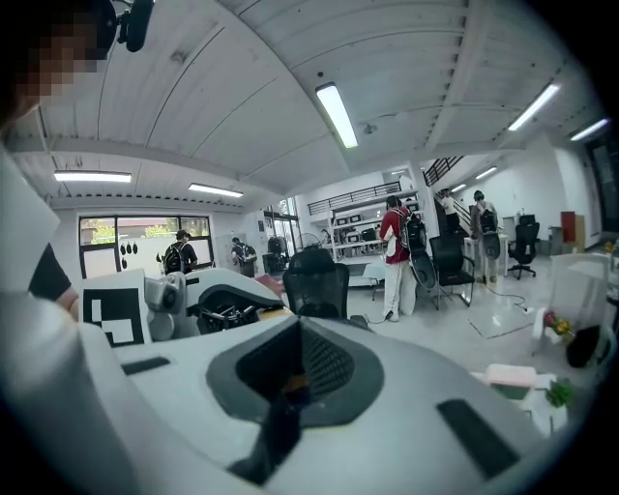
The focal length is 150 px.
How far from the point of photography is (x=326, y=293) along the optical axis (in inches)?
41.89

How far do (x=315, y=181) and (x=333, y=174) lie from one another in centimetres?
47.6

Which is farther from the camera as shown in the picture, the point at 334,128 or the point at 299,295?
the point at 334,128

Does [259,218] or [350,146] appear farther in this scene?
[259,218]

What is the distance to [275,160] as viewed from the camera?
8.253ft

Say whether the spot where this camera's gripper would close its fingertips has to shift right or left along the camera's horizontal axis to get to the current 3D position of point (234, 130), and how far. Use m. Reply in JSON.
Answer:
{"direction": "left", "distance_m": 0.899}

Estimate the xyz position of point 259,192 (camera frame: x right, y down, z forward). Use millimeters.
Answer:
(-1190, -1533, 3956)

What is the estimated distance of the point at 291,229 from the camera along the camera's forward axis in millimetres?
5204

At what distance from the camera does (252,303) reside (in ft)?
0.540

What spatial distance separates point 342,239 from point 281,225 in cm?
252.5

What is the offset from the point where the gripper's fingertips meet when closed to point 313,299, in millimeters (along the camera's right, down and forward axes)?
(104, 359, 991)

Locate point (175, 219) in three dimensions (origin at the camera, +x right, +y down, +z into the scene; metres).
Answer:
(-3.463, -0.731, 3.262)

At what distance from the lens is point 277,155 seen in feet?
7.810

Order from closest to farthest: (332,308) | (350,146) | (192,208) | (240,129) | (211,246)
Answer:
(332,308)
(240,129)
(350,146)
(192,208)
(211,246)

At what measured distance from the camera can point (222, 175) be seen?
2.411 m

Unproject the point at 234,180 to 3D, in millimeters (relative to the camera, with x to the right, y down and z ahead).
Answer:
(-1347, -1337, 2656)

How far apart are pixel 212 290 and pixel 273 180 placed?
11.944 ft

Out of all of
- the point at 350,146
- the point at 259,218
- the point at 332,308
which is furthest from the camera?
the point at 259,218

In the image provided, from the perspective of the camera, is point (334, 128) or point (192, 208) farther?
point (192, 208)

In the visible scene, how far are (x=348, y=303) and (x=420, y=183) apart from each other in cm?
291.6

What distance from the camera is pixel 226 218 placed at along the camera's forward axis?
4.339 meters

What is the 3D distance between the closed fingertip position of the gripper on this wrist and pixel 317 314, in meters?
1.066

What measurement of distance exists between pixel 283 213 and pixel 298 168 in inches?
84.39

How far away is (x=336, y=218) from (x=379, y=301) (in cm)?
190.5

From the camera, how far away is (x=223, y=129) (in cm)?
149.4

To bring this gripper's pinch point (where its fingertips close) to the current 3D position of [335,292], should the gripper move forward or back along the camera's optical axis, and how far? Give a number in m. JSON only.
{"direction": "forward", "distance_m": 0.933}

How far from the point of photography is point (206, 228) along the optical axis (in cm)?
407.3
